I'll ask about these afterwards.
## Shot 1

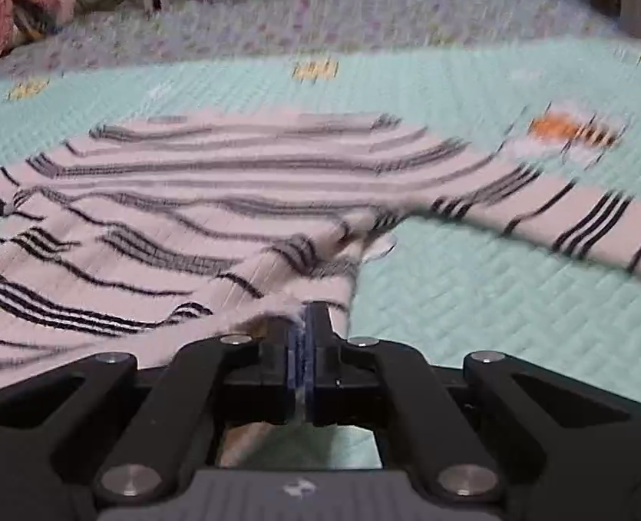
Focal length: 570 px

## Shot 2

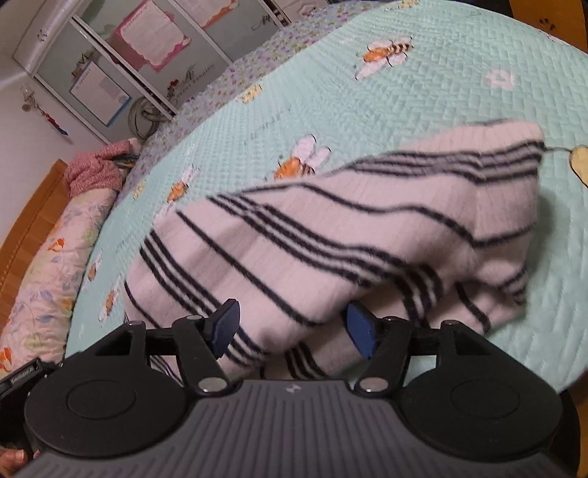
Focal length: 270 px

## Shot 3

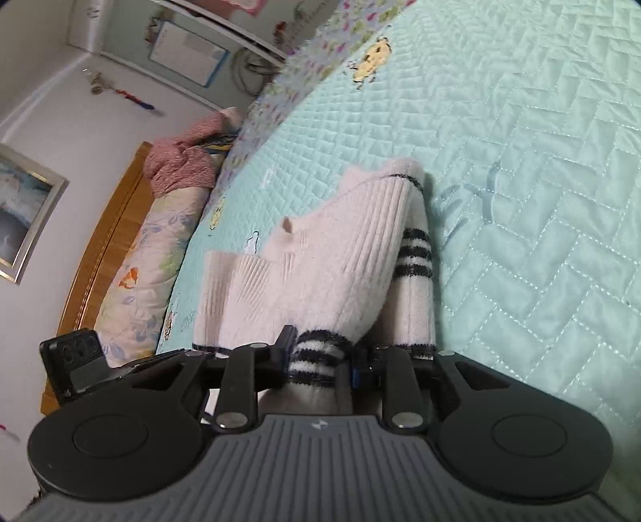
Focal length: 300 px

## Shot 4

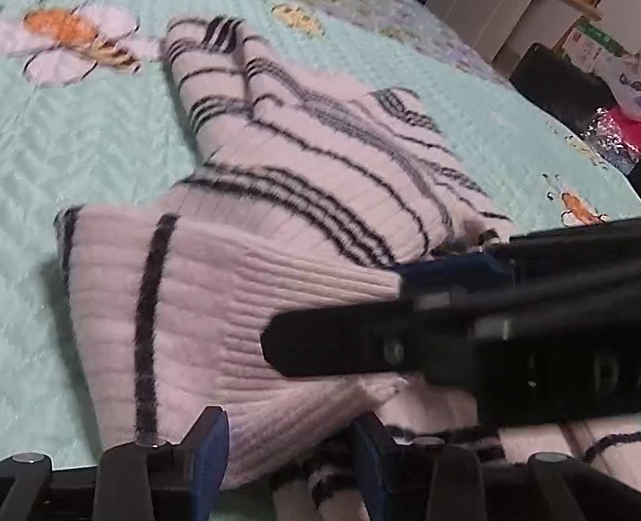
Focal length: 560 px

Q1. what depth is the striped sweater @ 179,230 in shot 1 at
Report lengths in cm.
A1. 44.8

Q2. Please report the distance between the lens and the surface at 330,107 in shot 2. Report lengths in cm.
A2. 42.4

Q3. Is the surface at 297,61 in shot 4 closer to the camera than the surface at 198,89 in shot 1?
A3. Yep.

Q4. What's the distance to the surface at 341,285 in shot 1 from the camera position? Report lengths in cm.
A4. 38.0

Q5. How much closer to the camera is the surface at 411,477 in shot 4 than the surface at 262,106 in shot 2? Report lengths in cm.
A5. 50.8

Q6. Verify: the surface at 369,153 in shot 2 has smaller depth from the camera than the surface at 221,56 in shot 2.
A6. Yep.

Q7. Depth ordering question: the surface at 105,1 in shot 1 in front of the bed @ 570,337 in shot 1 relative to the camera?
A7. Nope.

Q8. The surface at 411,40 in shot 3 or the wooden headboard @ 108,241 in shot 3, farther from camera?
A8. wooden headboard @ 108,241 in shot 3

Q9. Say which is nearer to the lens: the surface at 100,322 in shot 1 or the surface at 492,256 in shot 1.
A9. surface at 100,322 in shot 1

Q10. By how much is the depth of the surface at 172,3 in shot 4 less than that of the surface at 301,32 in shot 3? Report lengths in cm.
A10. 111.9

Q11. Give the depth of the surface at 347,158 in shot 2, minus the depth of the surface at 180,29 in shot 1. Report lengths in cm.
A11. -96.7

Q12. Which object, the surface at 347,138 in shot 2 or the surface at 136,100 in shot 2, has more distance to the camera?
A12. surface at 136,100 in shot 2

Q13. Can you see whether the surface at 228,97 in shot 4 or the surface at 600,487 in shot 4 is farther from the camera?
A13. surface at 228,97 in shot 4

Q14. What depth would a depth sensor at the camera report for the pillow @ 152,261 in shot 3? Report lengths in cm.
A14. 98.8

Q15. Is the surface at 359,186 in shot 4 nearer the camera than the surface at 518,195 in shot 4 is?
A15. Yep.

